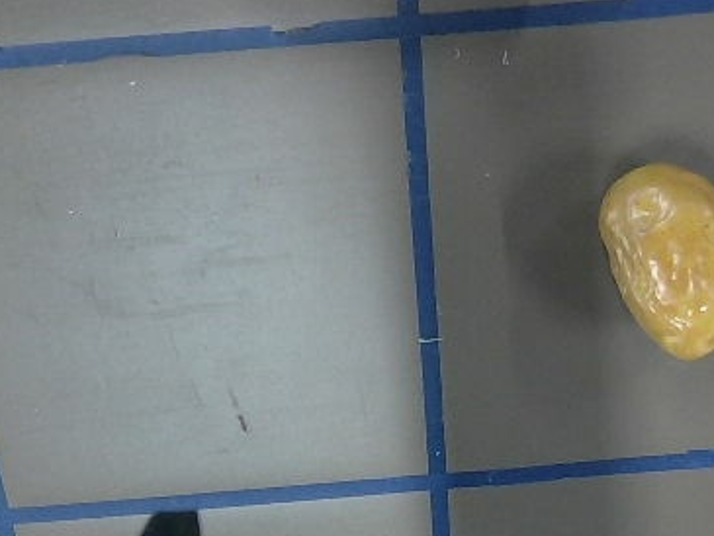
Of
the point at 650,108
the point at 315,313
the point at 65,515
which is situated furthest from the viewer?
the point at 65,515

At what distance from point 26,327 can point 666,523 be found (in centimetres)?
35.9

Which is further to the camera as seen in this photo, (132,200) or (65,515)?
(65,515)

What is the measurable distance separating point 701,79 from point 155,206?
0.27 metres

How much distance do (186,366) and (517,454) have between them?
0.596 ft

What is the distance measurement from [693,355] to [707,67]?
0.14 metres

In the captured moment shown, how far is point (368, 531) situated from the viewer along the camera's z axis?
50.1cm

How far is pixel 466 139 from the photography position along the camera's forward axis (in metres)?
0.44

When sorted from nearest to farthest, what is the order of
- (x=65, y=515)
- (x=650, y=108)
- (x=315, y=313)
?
(x=650, y=108), (x=315, y=313), (x=65, y=515)

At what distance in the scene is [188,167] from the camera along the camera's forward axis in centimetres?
44.8

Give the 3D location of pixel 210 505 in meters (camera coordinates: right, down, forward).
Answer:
(-0.080, 0.130, 0.497)

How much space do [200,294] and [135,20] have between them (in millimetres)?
132

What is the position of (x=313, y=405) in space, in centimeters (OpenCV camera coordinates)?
(-2.3, 7.3, 48.1)

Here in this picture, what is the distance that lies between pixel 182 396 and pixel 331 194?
5.21 inches

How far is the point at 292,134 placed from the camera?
0.44 metres

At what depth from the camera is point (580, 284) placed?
46.2cm

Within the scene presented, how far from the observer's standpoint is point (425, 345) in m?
0.47

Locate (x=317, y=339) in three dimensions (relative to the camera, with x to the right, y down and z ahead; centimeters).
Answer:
(-2.0, 3.7, 47.1)

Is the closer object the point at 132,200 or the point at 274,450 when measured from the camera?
the point at 132,200

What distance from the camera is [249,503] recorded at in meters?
0.50

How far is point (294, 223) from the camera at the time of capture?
45.5cm

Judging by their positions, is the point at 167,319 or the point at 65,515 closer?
the point at 167,319

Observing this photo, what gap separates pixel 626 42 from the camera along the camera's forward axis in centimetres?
43.0
